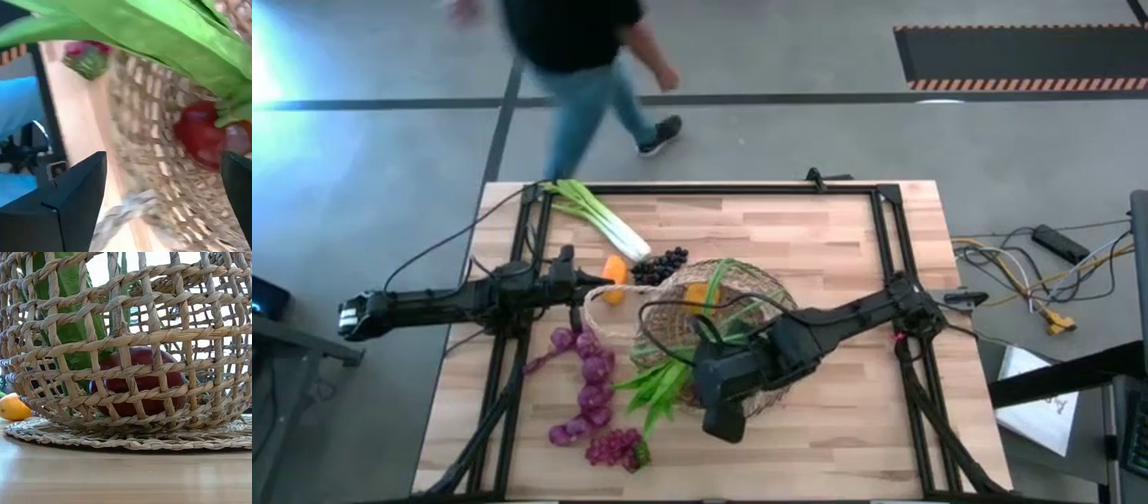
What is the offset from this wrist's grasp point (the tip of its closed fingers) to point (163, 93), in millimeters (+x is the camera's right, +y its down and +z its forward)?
(33, -65, 214)

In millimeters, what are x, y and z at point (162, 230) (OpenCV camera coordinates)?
(54, 152, 328)

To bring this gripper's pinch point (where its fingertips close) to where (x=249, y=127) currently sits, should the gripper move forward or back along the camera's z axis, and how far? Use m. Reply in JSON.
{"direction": "forward", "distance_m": 0.135}

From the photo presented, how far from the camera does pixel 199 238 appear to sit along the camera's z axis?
31.3 cm

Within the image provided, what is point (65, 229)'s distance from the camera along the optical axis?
0.066 meters

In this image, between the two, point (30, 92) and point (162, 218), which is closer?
point (162, 218)

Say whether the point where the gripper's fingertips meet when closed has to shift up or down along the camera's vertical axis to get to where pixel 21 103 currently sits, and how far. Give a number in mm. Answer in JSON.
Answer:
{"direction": "up", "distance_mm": 82}

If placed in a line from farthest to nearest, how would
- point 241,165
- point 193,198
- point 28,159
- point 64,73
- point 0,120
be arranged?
point 28,159
point 0,120
point 64,73
point 193,198
point 241,165

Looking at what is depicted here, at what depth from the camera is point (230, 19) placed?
30.7cm

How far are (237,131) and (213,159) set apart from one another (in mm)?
41

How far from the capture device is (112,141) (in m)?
0.355

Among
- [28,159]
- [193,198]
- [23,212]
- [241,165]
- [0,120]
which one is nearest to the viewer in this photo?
[23,212]

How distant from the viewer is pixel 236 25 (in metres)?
0.305

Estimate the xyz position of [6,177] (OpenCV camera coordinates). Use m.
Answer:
(-0.360, 0.156, 0.727)

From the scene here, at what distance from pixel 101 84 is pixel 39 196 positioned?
0.308 meters

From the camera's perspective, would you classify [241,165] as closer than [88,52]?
Yes

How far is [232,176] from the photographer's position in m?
0.091

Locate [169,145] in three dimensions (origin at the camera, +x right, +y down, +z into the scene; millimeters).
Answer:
(64, 29, 325)

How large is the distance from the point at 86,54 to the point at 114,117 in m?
0.099

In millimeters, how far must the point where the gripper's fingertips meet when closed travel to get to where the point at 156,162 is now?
231

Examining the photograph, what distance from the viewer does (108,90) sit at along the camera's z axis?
1.175ft

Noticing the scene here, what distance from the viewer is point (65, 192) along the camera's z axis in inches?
2.72

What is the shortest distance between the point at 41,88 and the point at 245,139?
32.1 centimetres

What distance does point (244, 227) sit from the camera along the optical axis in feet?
0.275

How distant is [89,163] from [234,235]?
0.956 feet

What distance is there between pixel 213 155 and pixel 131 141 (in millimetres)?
131

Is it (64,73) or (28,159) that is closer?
(64,73)
